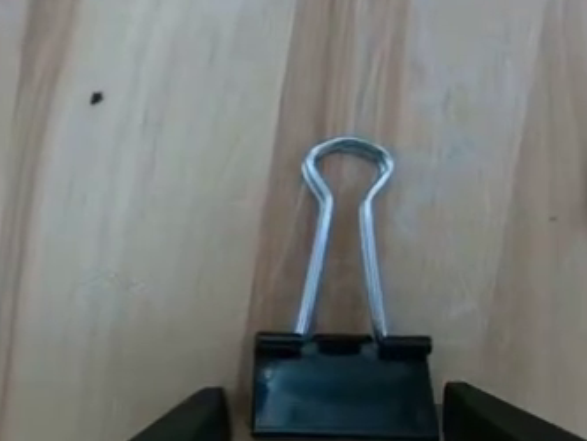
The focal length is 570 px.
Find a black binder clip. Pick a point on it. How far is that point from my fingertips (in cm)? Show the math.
Where the fingertips would meet: pixel (327, 404), depth ≈ 11.0 cm
Black binder clip: pixel (342, 383), depth ≈ 9.9 cm
Ahead = object depth − fingertip depth = 9.9 − 11.0 = -1.1 cm
Right of the fingertips ≈ 0.2 cm
Down from the fingertips ≈ -0.5 cm
Total distance = √(ahead² + right² + down²) = √((-1.1)² + 0.2² + (-0.5)²) = 1.2 cm
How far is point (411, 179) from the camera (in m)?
0.10
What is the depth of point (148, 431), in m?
0.08
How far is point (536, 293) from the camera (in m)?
0.10
